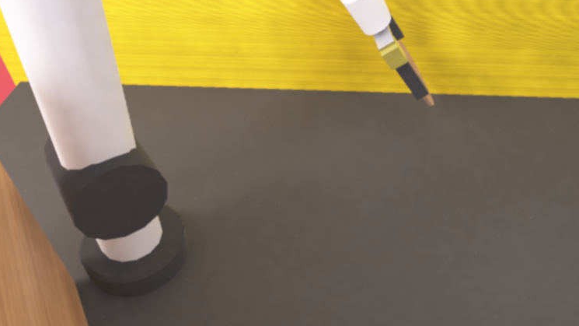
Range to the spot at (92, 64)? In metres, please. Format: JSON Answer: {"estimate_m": 0.348}
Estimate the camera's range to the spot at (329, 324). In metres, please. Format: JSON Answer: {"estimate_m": 0.477}
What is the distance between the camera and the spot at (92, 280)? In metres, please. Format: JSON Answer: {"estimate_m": 0.499}
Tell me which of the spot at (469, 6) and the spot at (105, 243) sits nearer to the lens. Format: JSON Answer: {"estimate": "spot at (105, 243)"}
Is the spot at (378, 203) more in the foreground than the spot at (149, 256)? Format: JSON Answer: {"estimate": false}
